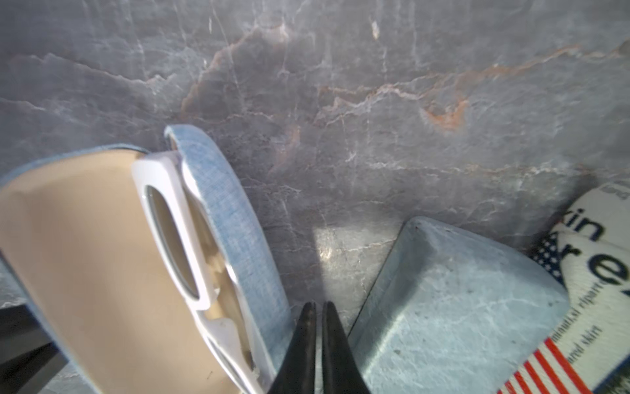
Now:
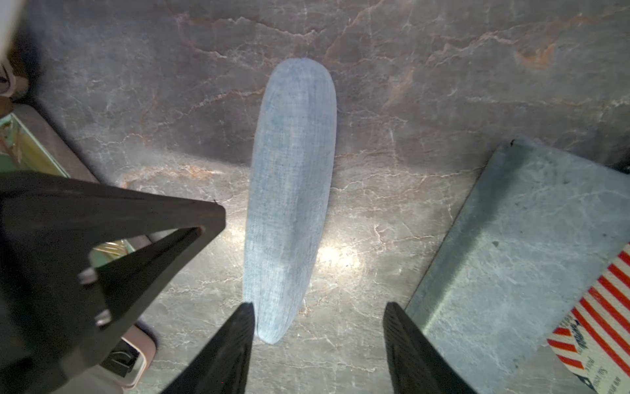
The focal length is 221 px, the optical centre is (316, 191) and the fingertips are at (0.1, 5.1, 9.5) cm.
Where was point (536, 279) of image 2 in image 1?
[444, 383]
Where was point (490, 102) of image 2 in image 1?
[396, 169]
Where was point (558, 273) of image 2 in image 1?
[467, 377]
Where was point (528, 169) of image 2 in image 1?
[427, 277]
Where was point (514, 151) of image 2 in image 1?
[417, 244]
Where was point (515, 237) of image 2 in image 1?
[418, 345]
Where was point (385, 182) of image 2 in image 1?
[284, 257]
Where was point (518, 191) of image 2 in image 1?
[418, 300]
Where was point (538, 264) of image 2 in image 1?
[445, 369]
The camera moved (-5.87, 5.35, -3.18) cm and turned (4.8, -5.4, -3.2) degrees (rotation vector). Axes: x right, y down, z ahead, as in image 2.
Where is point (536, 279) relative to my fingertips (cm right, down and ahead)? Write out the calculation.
Same point in image 1: (444, 383)
Lens distortion: small
With the camera's turn undone = (444, 383) rotated by (-4.8, 5.4, 3.2) degrees = (473, 441)
Shift in y = 441 - 279 = 162 px
Pixels from centre = 441 - 191 = 250 px
Depth = (focal length × move down - pixels from centre × move ahead) / shift = (221 × 5.35 - 250 × (-3.18)) / 162 = (1182.35 - (-795)) / 162 = 1977.35 / 162 = 12.2 cm
Right of the camera ≈ 12.2 cm
Down from the camera ≈ 4.6 cm
From the fingertips = (right, down, depth) - fingertips = (12.2, 4.6, 12.2) - (0.1, 5.1, 9.5) = (12.1, -0.5, 2.7) cm
Between the fingers? no
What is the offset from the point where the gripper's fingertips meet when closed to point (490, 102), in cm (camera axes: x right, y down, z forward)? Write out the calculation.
Same point in image 1: (396, 169)
Lens distortion: small
With the camera's turn undone = (396, 169) rotated by (-4.8, 5.4, 3.2) degrees = (421, 192)
Shift in y = 192 - 102 = 90 px
Pixels from centre = 192 - 191 = 1 px
Depth = (focal length × move down - pixels from centre × move ahead) / shift = (221 × 5.35 - 1 × (-3.18)) / 90 = (1182.35 - (-3.18)) / 90 = 1185.53 / 90 = 13.2 cm
Right of the camera ≈ 10.4 cm
Down from the camera ≈ -4.9 cm
From the fingertips = (right, down, depth) - fingertips = (10.4, -4.9, 13.2) - (0.1, 5.1, 9.5) = (10.3, -10.0, 3.7) cm
Between the fingers? no
